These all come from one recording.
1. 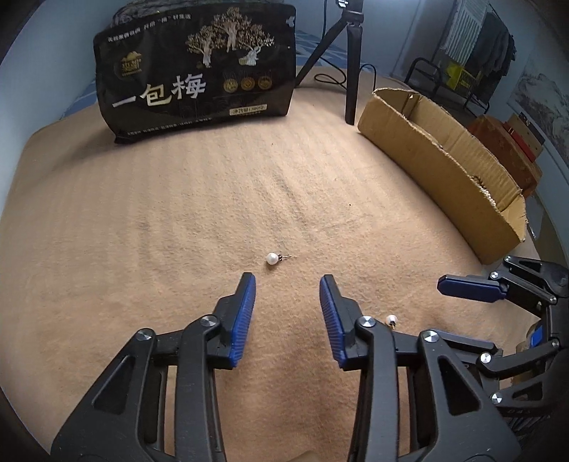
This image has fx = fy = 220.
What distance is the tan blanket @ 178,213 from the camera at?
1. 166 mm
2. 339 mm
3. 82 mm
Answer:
1. 166 mm
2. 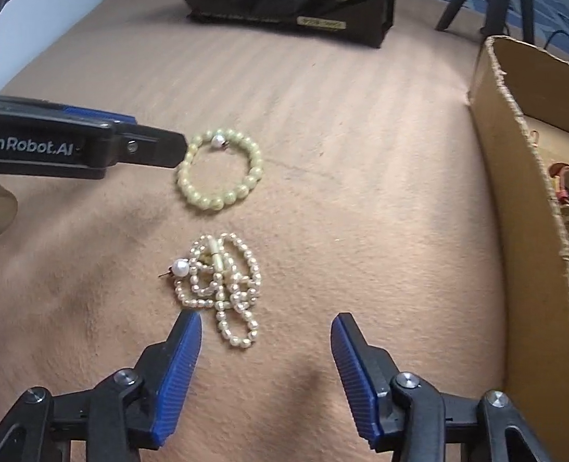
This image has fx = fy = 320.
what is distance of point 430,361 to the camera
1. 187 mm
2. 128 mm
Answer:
2. 128 mm
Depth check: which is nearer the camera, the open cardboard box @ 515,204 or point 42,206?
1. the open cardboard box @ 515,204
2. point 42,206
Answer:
1. the open cardboard box @ 515,204
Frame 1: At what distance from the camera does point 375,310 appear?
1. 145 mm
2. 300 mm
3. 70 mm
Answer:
1. 145 mm
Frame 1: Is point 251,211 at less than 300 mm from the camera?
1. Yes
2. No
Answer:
1. Yes
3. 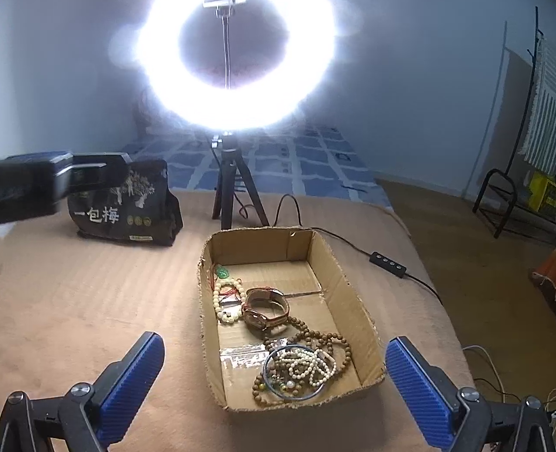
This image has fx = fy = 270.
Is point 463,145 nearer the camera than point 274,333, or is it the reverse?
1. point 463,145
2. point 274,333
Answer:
2. point 274,333
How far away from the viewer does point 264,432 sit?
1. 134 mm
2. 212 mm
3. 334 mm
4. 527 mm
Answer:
2. 212 mm
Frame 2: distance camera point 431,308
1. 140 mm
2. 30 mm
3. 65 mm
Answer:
1. 140 mm
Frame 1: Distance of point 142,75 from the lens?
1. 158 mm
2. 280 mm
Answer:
1. 158 mm
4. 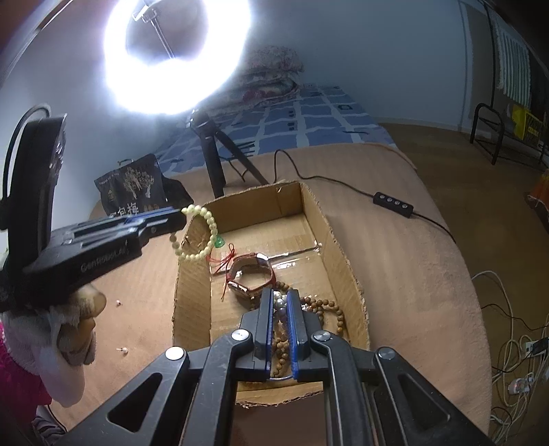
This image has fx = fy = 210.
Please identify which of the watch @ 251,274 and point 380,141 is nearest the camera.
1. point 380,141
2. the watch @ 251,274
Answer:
2. the watch @ 251,274
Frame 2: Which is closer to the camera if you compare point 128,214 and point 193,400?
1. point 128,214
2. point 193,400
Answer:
2. point 193,400
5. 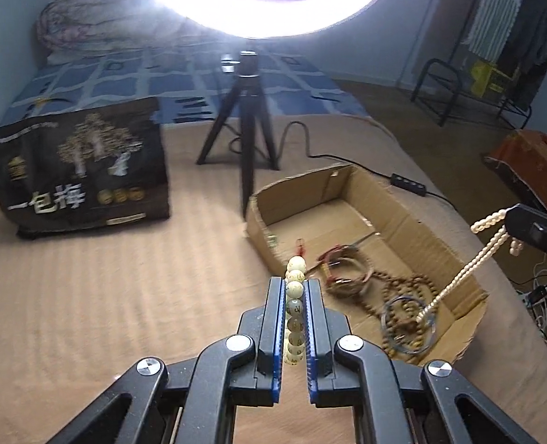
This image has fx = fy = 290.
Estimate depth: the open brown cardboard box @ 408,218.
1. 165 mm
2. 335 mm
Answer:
2. 335 mm
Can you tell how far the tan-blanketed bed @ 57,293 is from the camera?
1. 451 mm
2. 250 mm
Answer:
2. 250 mm
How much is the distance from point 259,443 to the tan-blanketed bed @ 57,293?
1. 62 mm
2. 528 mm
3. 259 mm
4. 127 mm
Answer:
3. 259 mm
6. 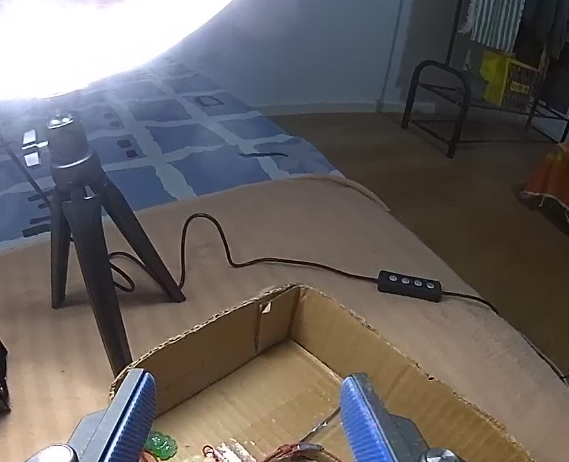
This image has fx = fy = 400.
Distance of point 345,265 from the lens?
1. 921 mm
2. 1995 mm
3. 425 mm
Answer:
3. 425 mm
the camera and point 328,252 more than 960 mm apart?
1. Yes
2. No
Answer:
2. No
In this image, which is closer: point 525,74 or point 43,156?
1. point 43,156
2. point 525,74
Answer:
1. point 43,156
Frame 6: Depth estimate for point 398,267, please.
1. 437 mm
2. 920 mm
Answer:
1. 437 mm
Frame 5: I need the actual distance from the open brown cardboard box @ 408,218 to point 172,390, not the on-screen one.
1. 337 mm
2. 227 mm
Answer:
1. 337 mm
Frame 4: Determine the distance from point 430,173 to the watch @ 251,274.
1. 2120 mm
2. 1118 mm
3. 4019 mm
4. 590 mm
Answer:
2. 1118 mm
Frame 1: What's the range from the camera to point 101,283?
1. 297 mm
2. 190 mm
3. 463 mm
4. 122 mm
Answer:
4. 122 mm
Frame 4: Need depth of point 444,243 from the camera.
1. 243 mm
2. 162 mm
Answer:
1. 243 mm
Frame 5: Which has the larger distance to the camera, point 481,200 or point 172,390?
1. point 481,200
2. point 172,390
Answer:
1. point 481,200
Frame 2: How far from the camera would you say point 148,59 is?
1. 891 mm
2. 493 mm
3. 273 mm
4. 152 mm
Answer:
3. 273 mm
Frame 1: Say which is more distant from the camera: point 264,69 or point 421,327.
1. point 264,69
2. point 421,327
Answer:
1. point 264,69
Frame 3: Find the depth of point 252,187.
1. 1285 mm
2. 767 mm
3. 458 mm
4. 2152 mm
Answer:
3. 458 mm
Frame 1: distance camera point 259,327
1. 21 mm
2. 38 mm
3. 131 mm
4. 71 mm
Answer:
3. 131 mm
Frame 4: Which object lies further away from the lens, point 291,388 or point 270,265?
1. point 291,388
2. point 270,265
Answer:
2. point 270,265
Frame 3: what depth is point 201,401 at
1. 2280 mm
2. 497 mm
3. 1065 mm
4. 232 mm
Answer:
4. 232 mm
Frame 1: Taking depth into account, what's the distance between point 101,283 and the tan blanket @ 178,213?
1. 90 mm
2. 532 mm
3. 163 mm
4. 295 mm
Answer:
1. 90 mm
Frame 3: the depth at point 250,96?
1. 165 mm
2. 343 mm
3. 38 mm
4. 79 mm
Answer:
2. 343 mm
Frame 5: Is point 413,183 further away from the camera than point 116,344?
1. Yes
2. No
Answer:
1. Yes
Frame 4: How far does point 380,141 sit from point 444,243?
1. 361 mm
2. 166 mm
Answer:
1. 361 mm
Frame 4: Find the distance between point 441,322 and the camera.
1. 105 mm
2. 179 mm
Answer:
2. 179 mm
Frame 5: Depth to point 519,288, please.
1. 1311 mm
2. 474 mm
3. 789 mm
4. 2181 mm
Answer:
3. 789 mm
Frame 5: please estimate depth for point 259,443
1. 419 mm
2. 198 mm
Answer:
2. 198 mm
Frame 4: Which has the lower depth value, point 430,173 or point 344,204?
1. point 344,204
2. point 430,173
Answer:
1. point 344,204
